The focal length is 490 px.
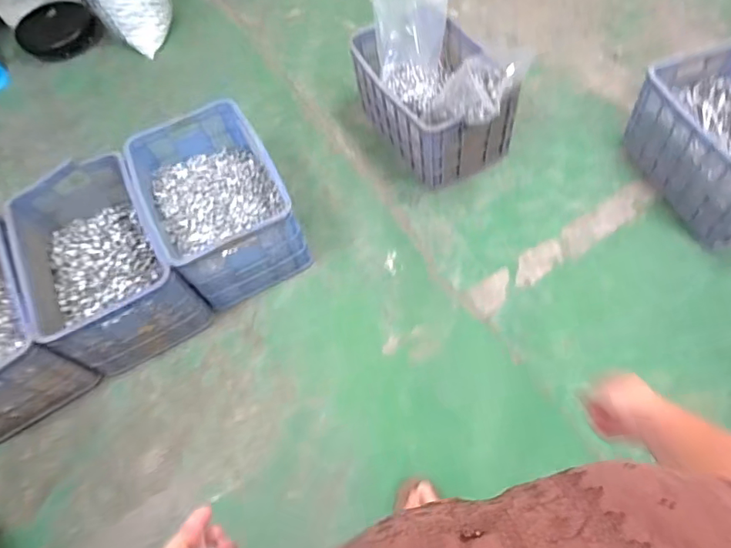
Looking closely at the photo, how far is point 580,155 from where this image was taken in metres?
1.648

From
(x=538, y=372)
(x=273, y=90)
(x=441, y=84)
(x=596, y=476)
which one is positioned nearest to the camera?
(x=596, y=476)

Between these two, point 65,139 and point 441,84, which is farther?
point 65,139

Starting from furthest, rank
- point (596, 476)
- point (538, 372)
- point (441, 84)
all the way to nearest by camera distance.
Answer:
point (441, 84) → point (538, 372) → point (596, 476)

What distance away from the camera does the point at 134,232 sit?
155.1cm

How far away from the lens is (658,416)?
483 mm

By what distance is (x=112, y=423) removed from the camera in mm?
1442

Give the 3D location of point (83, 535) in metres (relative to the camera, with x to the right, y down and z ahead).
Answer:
(-0.697, 0.651, 1.281)

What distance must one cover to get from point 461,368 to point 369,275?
39.8 cm

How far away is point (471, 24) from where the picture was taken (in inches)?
80.01

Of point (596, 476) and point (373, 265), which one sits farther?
point (373, 265)

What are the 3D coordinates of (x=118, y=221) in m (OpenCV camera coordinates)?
(-0.758, -0.162, 1.581)

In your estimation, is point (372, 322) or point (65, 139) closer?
point (372, 322)

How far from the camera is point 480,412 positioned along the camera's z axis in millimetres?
1358

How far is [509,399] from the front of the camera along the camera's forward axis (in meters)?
1.336

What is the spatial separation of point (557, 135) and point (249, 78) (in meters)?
1.252

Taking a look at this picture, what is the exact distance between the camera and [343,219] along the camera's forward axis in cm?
163.8

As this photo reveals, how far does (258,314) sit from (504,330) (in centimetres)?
72.7

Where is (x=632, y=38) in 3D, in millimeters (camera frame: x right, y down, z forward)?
(1024, -899, 1815)

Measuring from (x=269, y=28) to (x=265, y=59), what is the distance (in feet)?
0.690

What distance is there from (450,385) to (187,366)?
2.518ft

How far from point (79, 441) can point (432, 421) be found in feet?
3.242

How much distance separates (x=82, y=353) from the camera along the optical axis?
1.350 metres
